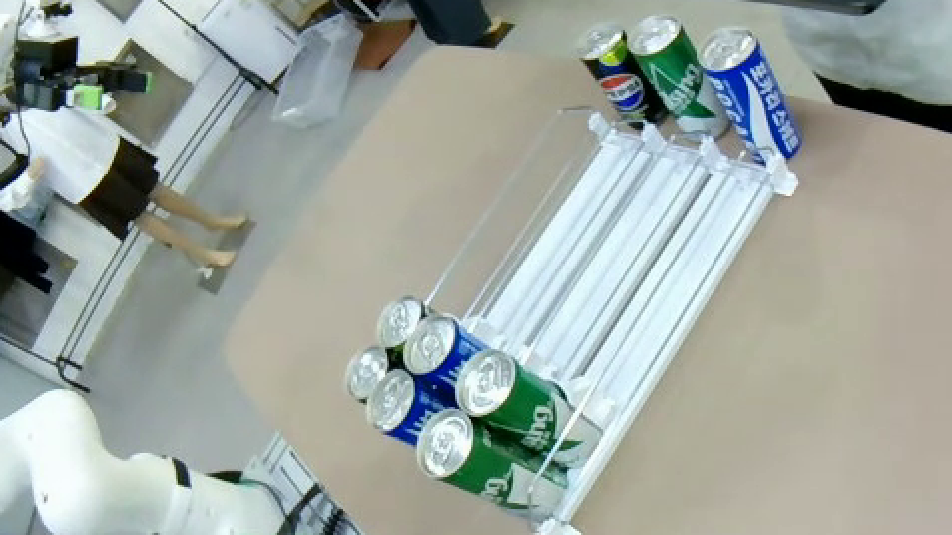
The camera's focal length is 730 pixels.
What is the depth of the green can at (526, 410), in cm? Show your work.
True size ≈ 4.8 cm
Edges: (509, 438), (544, 382)
Apparent size = √((544 - 509)² + (438 - 382)²) = 66 px
Depth = focal length × true size / apparent size = 730 × 4.8 / 66 = 53.1 cm
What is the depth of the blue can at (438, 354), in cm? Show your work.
True size ≈ 4.9 cm
Edges: (420, 378), (460, 327)
Apparent size = √((460 - 420)² + (378 - 327)²) = 65 px
Depth = focal length × true size / apparent size = 730 × 4.9 / 65 = 55.0 cm
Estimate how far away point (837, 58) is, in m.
0.861
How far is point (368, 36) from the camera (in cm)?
327.4
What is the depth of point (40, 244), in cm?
345.1
